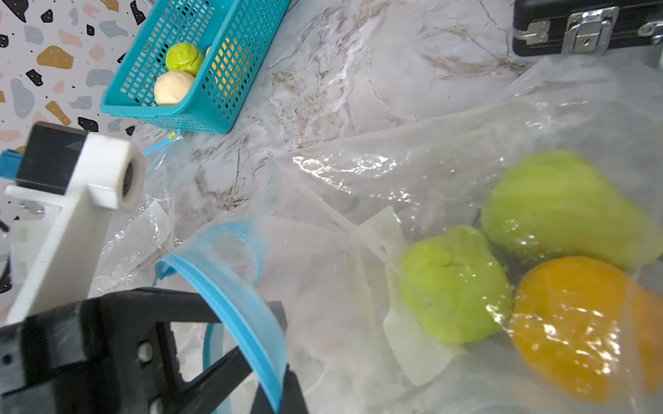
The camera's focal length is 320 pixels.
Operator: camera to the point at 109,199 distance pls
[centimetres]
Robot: Roughly 13.4 centimetres.
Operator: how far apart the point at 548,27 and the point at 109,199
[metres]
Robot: Roughly 0.352 metres.
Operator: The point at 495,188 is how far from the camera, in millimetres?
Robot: Roughly 270 millimetres.
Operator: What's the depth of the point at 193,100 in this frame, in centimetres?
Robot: Roughly 39.4 centimetres.
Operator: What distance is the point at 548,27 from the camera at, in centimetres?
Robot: Roughly 30.0 centimetres.
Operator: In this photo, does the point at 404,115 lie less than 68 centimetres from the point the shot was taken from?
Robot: Yes.
